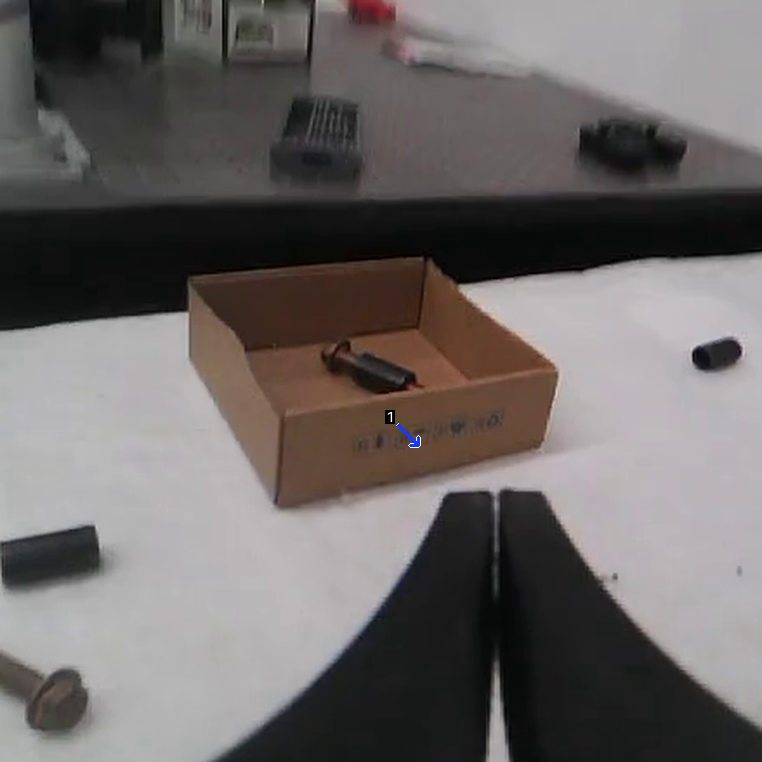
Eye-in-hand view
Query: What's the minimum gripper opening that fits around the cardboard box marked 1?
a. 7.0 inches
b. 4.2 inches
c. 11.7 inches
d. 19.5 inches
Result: a. 7.0 inches
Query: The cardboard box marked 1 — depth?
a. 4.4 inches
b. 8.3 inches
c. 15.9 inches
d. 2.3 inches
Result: c. 15.9 inches
